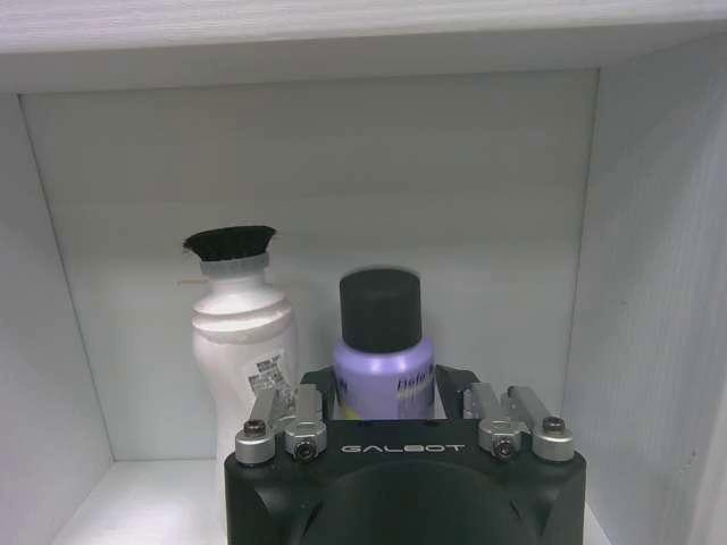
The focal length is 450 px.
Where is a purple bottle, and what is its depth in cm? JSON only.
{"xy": [384, 360], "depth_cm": 18.3}
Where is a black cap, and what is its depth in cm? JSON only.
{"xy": [379, 298], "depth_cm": 18.0}
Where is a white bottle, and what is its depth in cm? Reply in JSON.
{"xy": [243, 324], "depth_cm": 16.7}
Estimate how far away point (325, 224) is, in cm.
22.2
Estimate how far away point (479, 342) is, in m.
0.241
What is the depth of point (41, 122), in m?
0.204
